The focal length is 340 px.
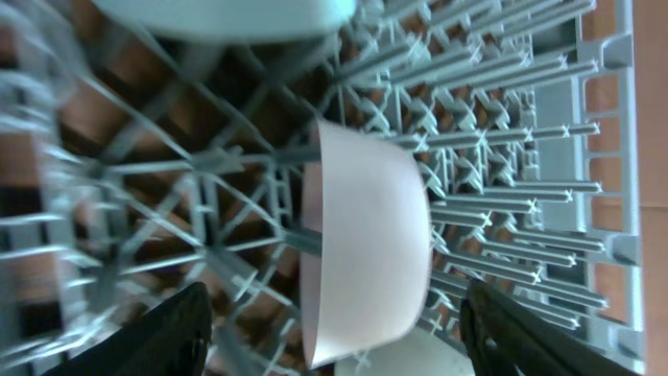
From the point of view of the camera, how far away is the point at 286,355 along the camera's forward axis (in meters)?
0.24

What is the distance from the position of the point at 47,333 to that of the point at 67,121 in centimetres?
10.9

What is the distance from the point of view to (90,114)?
18.0 centimetres

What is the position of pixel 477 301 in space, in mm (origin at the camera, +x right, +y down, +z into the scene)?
(39, 31, 90)

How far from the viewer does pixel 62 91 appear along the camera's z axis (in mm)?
174

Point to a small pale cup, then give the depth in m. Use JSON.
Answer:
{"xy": [366, 241], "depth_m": 0.131}

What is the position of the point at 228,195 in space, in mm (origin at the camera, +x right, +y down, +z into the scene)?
(-66, 6, 216)

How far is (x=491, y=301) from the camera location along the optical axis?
0.09 meters

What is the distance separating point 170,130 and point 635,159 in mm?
394

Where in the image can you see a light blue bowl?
[230,13]

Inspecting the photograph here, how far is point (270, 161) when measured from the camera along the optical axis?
9.02 inches

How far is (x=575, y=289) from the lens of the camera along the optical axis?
34.2cm

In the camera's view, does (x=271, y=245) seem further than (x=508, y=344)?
Yes

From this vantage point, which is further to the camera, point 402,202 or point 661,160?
point 661,160

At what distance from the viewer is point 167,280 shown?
19.9 centimetres

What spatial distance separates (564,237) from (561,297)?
0.06 meters

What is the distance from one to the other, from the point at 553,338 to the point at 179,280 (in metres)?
0.19

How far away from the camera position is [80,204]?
6.97 inches

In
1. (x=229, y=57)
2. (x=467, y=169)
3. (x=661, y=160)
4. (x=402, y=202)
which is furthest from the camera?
(x=661, y=160)
